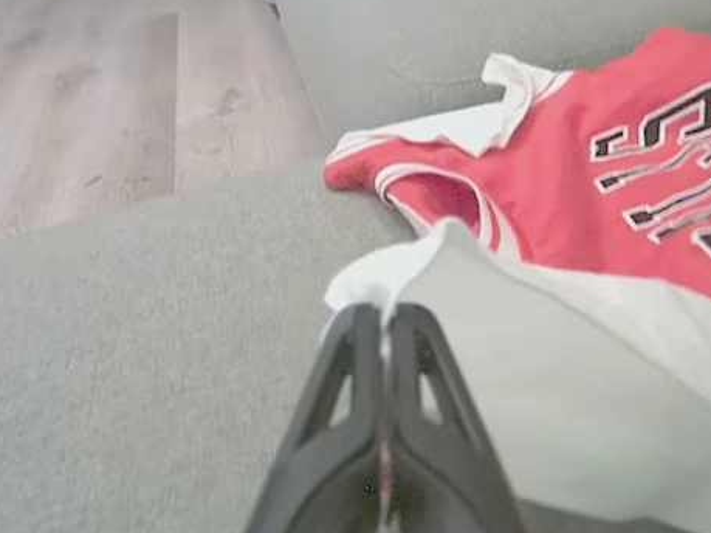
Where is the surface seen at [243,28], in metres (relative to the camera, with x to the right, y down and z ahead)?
(-0.285, -0.615, 1.975)

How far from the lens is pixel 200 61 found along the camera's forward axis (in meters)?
1.821

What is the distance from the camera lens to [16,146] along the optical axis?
5.161ft

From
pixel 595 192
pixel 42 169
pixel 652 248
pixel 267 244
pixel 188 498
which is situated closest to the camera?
pixel 188 498

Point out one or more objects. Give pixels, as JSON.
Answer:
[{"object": "white sleeve", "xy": [668, 411]}]

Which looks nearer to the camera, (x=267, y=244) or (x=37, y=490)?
(x=37, y=490)

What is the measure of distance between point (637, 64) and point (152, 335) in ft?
0.901

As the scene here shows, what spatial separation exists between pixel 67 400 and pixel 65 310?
0.069m

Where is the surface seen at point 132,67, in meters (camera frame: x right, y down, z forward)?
(-0.541, -0.486, 1.872)

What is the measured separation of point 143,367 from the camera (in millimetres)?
300

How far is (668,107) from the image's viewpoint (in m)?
0.355

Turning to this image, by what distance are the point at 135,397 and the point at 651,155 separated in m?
0.241

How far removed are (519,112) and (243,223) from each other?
154 millimetres

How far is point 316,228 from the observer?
1.180 ft

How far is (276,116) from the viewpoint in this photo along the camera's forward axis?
145.2cm

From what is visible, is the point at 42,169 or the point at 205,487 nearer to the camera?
the point at 205,487

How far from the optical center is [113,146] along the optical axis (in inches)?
58.23

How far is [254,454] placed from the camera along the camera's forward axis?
9.75 inches
